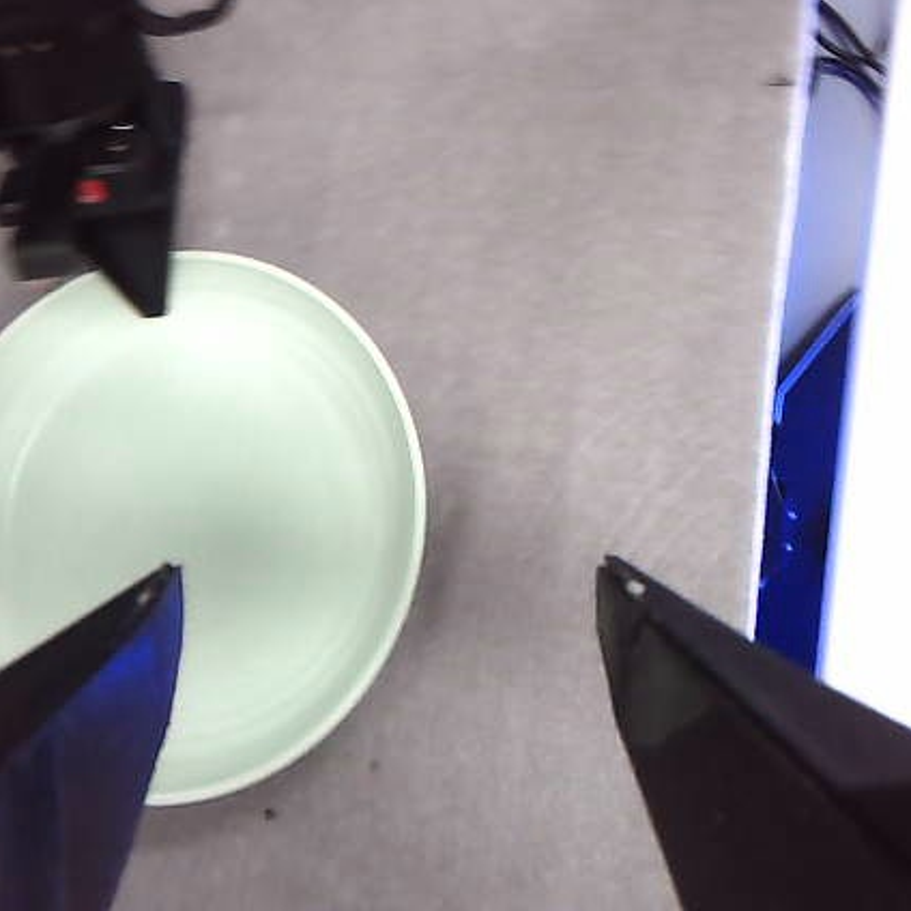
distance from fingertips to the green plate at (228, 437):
0.259 m.
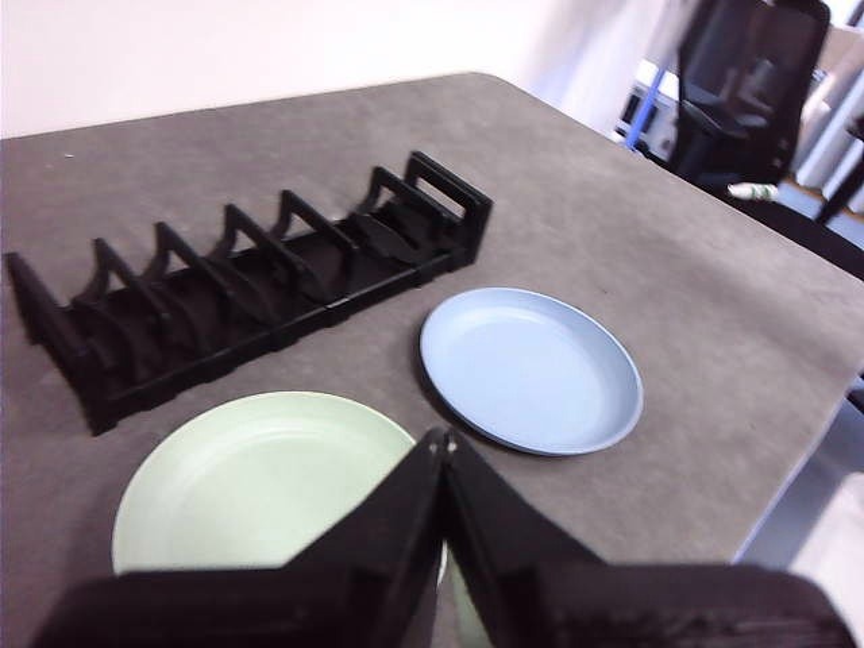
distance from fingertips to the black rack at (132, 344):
0.395 m.
